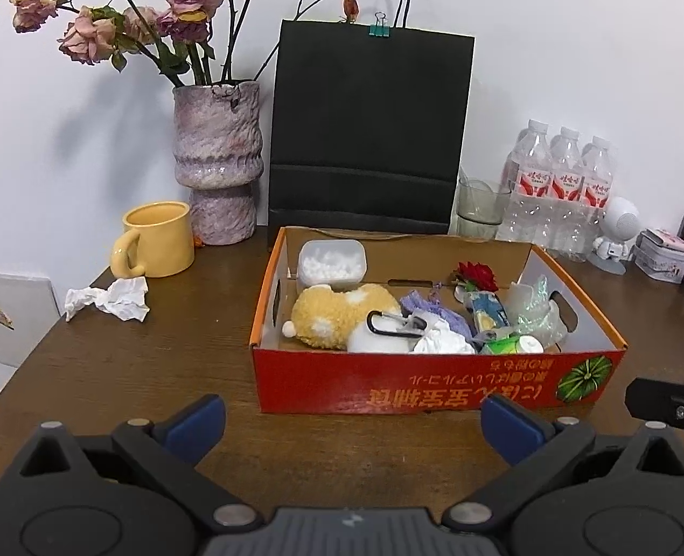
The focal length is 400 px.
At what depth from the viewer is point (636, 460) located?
0.062m

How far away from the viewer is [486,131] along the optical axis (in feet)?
1.953

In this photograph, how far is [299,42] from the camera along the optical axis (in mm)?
456

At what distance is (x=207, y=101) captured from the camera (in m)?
0.472

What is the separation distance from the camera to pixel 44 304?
0.792 m

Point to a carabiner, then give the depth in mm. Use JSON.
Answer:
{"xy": [394, 324], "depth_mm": 350}

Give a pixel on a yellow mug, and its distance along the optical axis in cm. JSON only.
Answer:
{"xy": [157, 240], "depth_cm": 47.4}

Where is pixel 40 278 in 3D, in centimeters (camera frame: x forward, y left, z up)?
(76.2, 71.9, 1.0)

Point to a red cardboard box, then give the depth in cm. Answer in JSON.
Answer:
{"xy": [410, 388], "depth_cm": 30.1}

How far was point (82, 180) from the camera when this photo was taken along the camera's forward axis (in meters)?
0.654

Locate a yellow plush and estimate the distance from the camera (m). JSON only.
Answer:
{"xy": [335, 310], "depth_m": 0.368}

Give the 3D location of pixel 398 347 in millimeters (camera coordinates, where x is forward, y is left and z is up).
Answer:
(332, -47, -58)

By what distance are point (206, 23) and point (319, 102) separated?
0.180 metres

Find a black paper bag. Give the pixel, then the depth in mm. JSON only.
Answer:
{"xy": [367, 132], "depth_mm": 504}

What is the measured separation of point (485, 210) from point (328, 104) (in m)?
0.281

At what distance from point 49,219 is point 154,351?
22.80 inches

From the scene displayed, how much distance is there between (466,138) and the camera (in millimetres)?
604

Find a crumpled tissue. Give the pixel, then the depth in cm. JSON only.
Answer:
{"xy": [109, 300], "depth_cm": 42.0}

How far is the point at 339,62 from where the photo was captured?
18.43 inches

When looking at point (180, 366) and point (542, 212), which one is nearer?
point (180, 366)

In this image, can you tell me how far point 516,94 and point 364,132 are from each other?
278 millimetres

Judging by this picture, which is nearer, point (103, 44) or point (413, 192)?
point (103, 44)

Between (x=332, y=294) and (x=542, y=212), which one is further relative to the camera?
(x=542, y=212)
